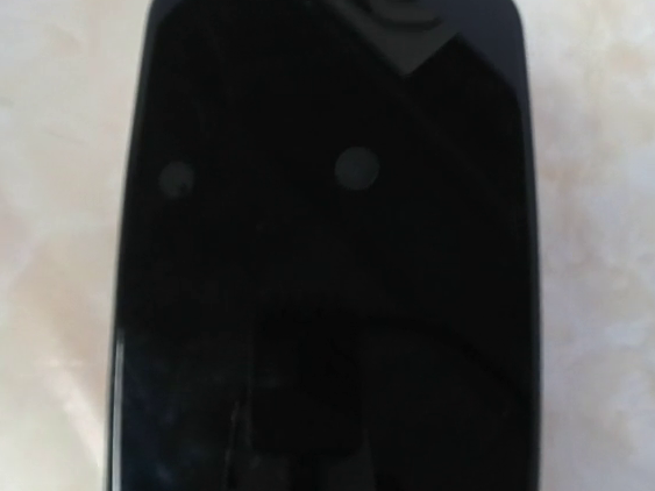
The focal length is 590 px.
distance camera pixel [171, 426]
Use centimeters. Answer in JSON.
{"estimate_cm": 9.1}

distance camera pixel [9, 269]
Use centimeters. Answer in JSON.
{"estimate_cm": 14.0}

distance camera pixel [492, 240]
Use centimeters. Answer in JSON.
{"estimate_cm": 9.6}

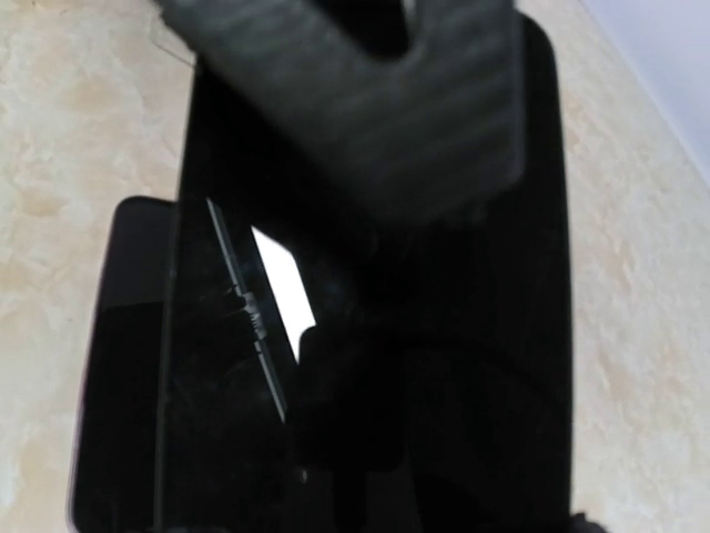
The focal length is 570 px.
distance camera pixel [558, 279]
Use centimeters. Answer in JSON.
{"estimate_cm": 9.5}

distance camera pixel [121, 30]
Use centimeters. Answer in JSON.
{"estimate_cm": 29.7}

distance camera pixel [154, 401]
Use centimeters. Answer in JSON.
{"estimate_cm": 19.8}

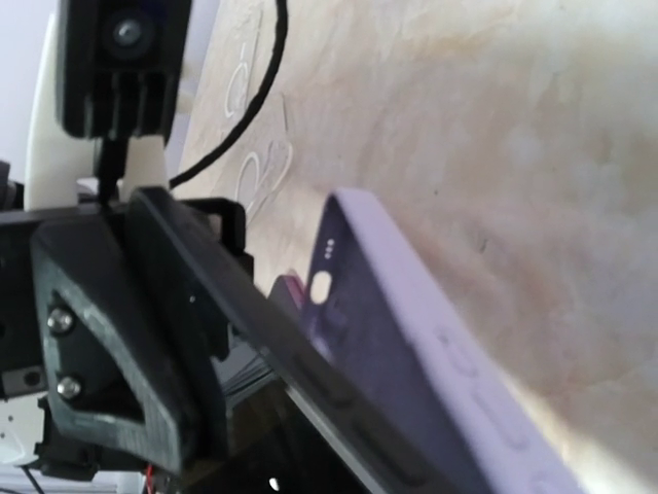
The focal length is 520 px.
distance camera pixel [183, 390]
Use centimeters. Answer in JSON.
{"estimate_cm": 10.1}

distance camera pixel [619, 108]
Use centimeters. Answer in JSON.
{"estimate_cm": 13.9}

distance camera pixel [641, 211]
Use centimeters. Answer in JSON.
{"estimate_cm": 13.0}

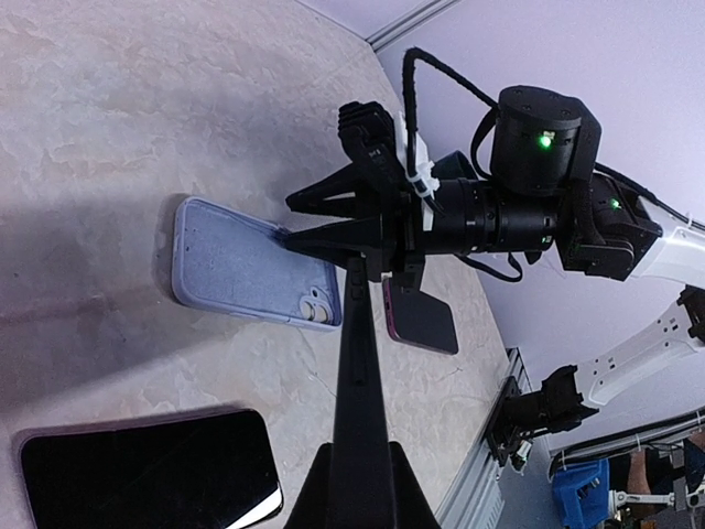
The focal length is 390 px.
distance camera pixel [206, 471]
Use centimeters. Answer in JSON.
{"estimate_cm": 18.1}

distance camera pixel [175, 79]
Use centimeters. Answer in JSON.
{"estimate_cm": 27.2}

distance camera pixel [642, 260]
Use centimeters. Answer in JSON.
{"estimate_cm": 25.8}

